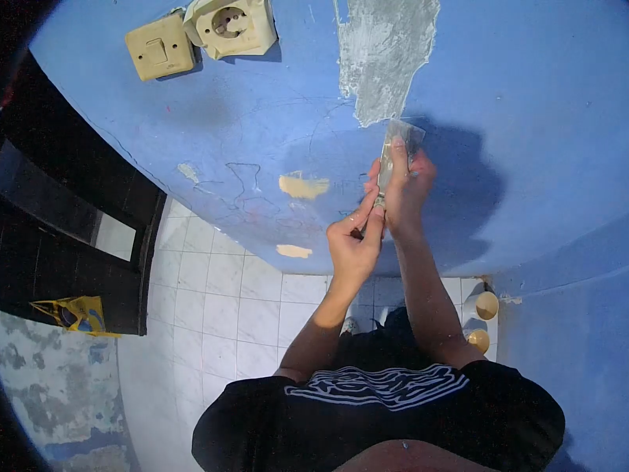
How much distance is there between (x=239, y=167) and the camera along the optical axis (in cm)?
43.8

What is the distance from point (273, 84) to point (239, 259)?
165.6cm

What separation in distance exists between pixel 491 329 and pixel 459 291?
41.9 centimetres

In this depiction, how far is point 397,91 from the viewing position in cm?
24.1

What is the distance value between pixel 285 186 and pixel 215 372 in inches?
62.00

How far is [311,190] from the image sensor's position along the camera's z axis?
0.515 m

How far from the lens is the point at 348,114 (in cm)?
29.2

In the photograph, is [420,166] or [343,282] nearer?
[420,166]

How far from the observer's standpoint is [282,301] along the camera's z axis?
5.222 ft

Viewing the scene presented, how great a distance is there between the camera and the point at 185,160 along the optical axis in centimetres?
41.2

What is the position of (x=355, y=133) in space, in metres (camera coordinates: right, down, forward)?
(0.057, -0.152, 0.331)

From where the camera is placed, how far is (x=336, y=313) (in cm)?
34.9

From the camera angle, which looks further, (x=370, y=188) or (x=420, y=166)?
(x=370, y=188)

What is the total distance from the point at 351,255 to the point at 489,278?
5.213ft

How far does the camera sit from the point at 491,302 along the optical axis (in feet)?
3.861

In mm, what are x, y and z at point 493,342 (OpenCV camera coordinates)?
(1285, 788, 1282)

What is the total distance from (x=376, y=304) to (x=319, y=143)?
1.330 meters

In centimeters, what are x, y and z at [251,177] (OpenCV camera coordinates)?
(-13.0, -11.8, 47.5)

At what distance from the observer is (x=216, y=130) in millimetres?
336

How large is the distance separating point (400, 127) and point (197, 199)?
0.514 meters
